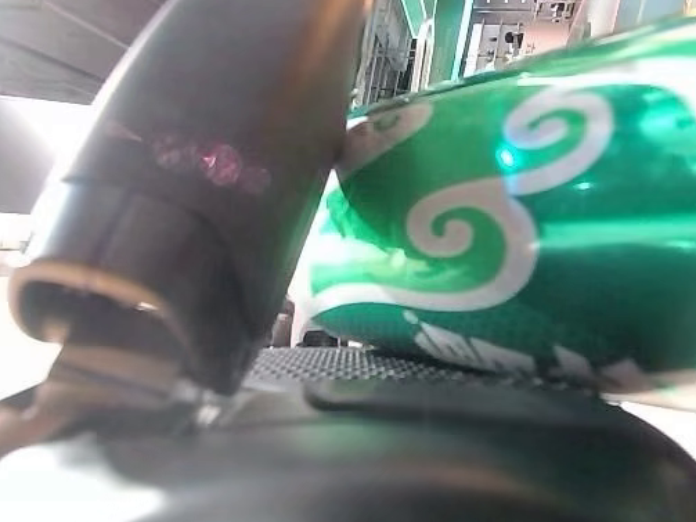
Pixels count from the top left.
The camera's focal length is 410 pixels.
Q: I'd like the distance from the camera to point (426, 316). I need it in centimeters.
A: ~6.5cm
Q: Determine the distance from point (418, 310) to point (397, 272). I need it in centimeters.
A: ~0.7cm
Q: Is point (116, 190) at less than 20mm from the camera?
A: No
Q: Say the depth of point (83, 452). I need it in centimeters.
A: ~4.4cm
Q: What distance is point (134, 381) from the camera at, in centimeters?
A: ~4.4cm
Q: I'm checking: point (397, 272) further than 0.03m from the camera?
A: Yes
